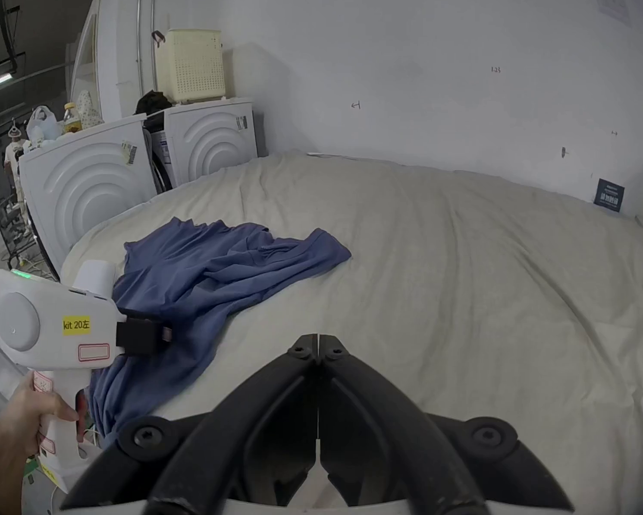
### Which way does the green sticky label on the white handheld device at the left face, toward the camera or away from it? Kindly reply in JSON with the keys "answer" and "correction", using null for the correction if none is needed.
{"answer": "toward the camera", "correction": "The label is yellow, not green."}

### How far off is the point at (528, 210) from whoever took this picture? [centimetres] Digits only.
52.8

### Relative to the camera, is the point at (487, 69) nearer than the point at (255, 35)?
yes

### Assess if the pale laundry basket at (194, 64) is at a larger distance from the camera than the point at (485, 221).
yes

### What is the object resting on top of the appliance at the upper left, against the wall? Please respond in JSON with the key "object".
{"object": "basket"}

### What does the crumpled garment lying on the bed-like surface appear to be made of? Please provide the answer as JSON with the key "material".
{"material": "fabric"}

